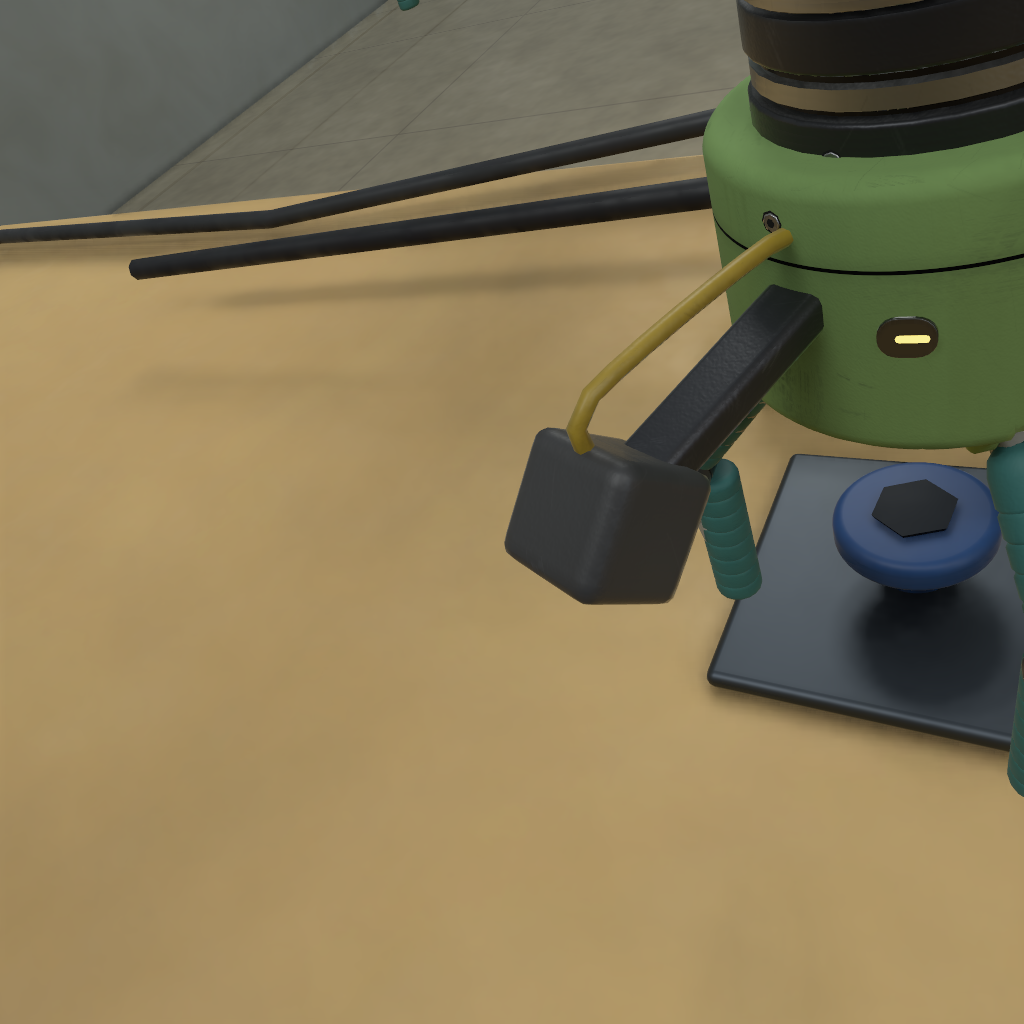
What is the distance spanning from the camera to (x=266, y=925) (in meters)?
0.320

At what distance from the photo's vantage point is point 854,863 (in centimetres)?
27.2

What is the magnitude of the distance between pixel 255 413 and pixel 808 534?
14.74 inches

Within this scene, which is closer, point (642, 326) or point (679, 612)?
point (679, 612)

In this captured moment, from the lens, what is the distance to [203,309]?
2.414 feet

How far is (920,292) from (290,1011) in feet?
0.944

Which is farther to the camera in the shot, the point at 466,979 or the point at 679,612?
the point at 679,612

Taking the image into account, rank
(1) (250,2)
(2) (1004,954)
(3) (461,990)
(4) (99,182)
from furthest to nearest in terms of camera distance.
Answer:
(1) (250,2) > (4) (99,182) > (3) (461,990) > (2) (1004,954)

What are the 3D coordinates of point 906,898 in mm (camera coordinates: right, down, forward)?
(116, 113, 261)

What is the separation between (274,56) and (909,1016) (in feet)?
17.692

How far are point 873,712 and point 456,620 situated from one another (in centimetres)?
17.7

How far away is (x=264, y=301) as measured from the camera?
70.8 centimetres

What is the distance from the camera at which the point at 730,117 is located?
0.555ft

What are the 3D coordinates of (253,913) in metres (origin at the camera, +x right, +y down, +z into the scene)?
(-0.094, 0.147, 0.325)

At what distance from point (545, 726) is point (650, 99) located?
10.171ft

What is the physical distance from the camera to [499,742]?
0.344m

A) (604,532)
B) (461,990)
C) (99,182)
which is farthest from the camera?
(99,182)

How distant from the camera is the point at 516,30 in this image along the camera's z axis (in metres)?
4.118

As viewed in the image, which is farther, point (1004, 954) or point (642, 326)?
point (642, 326)

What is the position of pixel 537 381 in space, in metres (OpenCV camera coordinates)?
(0.015, -0.075, 0.509)

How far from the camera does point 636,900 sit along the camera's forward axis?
0.936 feet

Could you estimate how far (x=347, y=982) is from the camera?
11.66 inches

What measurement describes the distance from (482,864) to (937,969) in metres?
0.143
